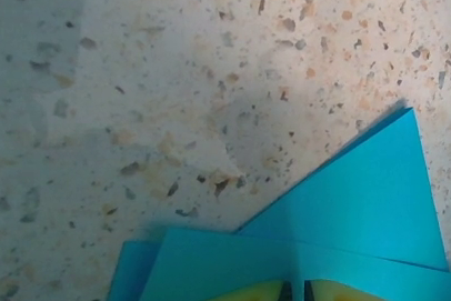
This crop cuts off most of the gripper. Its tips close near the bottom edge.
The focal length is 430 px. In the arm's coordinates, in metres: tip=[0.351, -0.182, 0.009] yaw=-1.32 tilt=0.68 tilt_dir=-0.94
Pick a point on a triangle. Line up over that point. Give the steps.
Triangle: pixel (368, 208)
Spot straight below the gripper: (294, 299)
Error right in the picture ≈ 0.021 m
Error up in the picture ≈ 0.015 m
Picture right, in the arm's axes = (cos(yaw), sin(yaw)) = (cos(-1.32), sin(-1.32)) = (0.248, -0.969)
Picture up, in the arm's axes = (-sin(yaw), cos(yaw)) = (0.969, 0.248)
Move = error right × picture right + error up × picture up = 0.021 × (0.248, -0.969) + 0.015 × (0.969, 0.248) = (0.020, -0.017) m
New position = tip + move = (0.351, -0.182) + (0.020, -0.017) = (0.371, -0.199) m
Length of the move = √(0.020² + (-0.017)²) = 0.026 m
Lined up before the move (within 0.02 m)? 0.026 ≥ 0.02, so no
